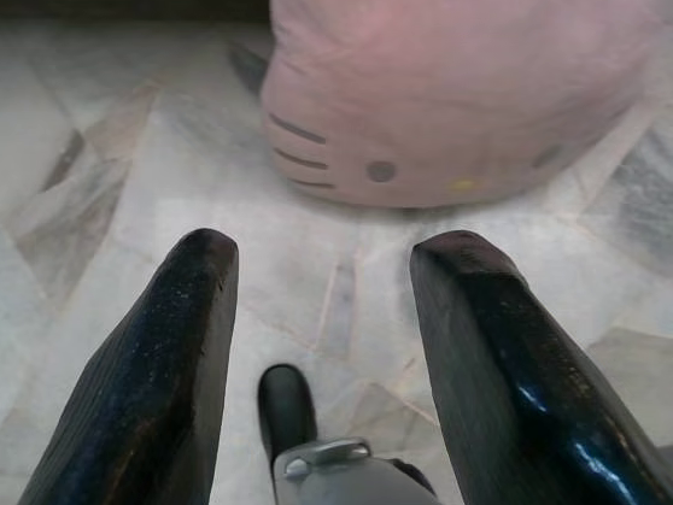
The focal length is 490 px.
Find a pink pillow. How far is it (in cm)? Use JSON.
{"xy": [457, 68], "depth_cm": 42.5}
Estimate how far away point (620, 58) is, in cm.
44.5
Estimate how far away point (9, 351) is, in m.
0.65
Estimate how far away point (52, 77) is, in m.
0.80
